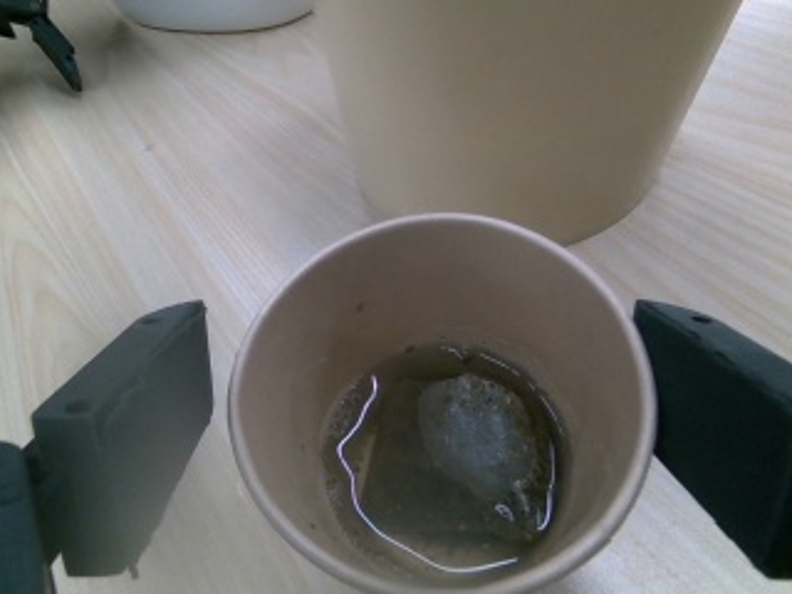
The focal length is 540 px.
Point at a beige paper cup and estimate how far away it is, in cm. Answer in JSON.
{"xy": [516, 100], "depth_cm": 15.2}
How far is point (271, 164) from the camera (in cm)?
26.6
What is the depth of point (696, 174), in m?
0.22
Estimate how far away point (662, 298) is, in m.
0.19
